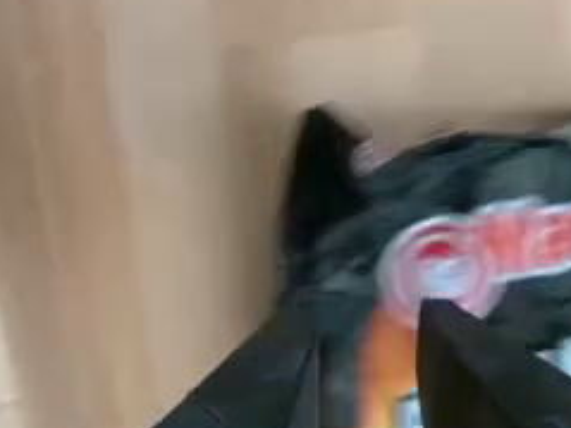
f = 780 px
Q: In this picture, how far from the camera is the spot at (338, 161)? Use millimetres. Tell me briefly.
A: Measured from the camera, the spot at (338, 161) is 145 millimetres away.
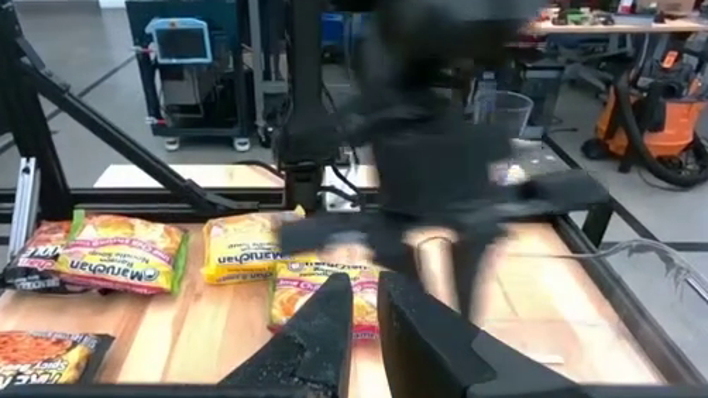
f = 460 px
Q: In this picture, how far from the camera is the spot at (660, 374)? Use millimetres. Tell me briefly.
A: Measured from the camera, the spot at (660, 374) is 462 millimetres away.
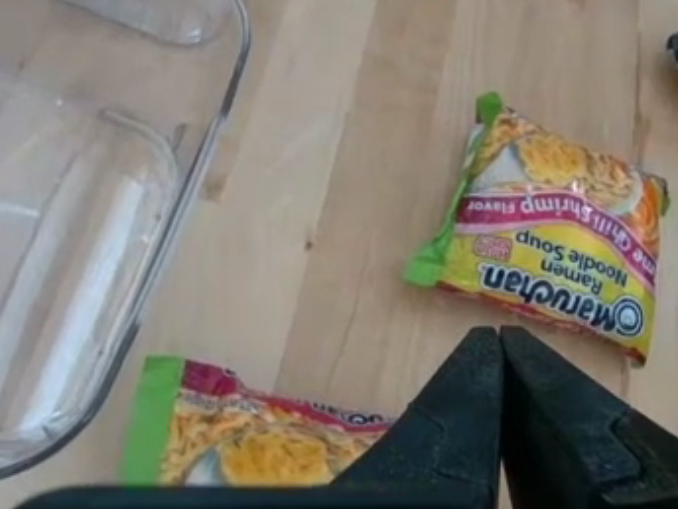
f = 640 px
Q: In this picture, how far from the camera is the spot at (91, 143)? Use millimetres. Tell me briefly.
A: Measured from the camera, the spot at (91, 143) is 299 millimetres away.
